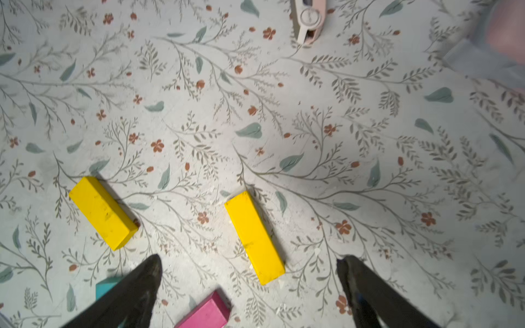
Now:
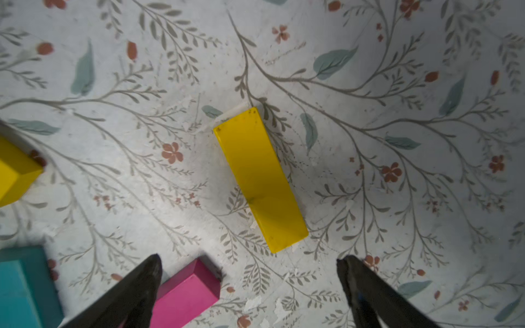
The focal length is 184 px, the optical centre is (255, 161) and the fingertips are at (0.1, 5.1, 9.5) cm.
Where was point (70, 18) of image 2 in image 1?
[162, 155]
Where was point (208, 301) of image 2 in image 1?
[221, 322]
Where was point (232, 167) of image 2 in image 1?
[234, 225]
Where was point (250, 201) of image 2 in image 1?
[245, 246]
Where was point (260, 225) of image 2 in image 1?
[253, 263]
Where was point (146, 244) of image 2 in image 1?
[184, 278]
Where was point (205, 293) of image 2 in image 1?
[219, 316]
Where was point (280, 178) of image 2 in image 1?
[262, 231]
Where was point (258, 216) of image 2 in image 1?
[251, 256]
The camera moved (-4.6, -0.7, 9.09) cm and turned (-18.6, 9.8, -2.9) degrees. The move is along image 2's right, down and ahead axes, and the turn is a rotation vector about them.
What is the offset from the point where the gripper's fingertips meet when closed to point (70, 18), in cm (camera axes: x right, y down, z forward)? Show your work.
Same point in image 1: (162, 155)
Lens distortion: small, but non-square pixels can throw off triangulation
Depth: about 10.6 cm
Right of the camera: about -10.8 cm
Down from the camera: about -7.7 cm
From the fingertips = (right, down, depth) - fingertips = (-10.8, -7.7, 10.6) - (0.1, 5.1, 9.5) = (-10.9, -12.8, 1.1) cm
Is that point where the fingertips would close? no
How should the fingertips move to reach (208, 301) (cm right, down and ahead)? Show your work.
Same point in image 1: (221, 322)
Lens distortion: small
Without the rotation = (221, 322) rotated by (18.6, -9.8, 2.9) degrees = (191, 240)
Parallax in y = 240 - 301 = -61 px
Pixels from centre = 240 - 161 = 79 px
Depth = (focal length * move down - pixels from centre * move ahead) / parallax = (184 * (-0.7) - 79 * 9.09) / (-61) = (-128.8 - 718.11) / (-61) = -846.91 / (-61) = 13.9 cm
Right of the camera: about -3.6 cm
Down from the camera: about 9.9 cm
From the fingertips = (right, down, depth) - fingertips = (-3.6, 9.9, 13.9) - (0.1, 5.1, 9.5) = (-3.7, 4.8, 4.4) cm
Is that point where the fingertips would close? no
